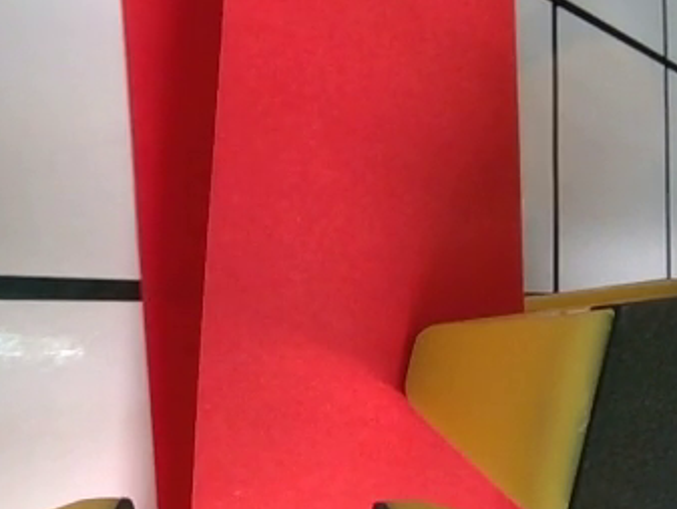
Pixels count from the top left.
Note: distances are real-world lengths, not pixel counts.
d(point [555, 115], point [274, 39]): 6 in.
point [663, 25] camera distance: 14 in.
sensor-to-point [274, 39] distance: 6 in.
